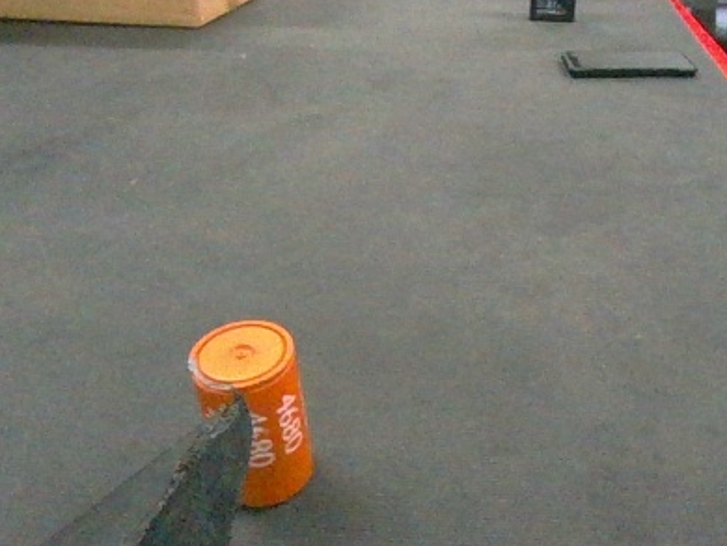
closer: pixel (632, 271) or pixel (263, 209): pixel (632, 271)
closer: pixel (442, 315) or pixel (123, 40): pixel (442, 315)
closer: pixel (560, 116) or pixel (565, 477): pixel (565, 477)
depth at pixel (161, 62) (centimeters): 103.7
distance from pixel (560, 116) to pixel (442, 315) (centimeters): 42.0
